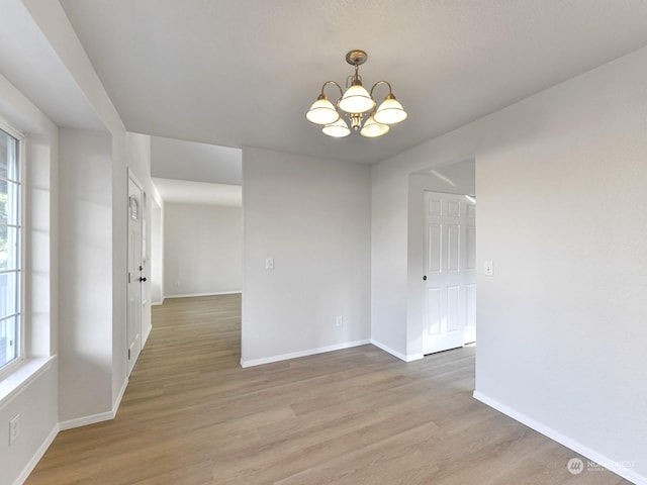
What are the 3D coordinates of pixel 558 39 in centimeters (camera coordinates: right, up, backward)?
(125, 108, -149)

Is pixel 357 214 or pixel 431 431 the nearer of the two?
pixel 431 431

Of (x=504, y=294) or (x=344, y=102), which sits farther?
(x=504, y=294)

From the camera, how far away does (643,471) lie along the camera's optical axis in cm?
155

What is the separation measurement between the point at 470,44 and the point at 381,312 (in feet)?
9.52

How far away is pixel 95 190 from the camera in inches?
81.3

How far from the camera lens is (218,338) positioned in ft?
13.2

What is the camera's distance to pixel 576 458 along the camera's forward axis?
1758 millimetres

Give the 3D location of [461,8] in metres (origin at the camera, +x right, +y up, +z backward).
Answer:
(0.64, 1.08, -1.29)

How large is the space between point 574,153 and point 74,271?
3.54 meters

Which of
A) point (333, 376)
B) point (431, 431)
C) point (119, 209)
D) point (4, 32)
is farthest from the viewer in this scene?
point (333, 376)

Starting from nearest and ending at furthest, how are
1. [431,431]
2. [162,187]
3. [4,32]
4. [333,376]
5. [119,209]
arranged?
1. [4,32]
2. [431,431]
3. [119,209]
4. [333,376]
5. [162,187]

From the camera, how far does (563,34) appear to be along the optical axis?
4.77ft

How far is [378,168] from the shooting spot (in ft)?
12.1

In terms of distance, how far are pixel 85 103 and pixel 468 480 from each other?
10.3 feet

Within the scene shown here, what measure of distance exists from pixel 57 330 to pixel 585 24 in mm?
3648

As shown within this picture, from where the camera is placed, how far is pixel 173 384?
2695mm

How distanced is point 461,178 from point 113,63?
3.53 m

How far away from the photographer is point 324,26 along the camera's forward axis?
54.7 inches

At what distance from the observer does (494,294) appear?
231 cm

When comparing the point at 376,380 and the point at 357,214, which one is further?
the point at 357,214

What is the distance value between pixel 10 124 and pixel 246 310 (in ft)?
7.41

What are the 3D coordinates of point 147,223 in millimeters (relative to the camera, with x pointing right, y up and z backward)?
(-2545, 270, -4039)
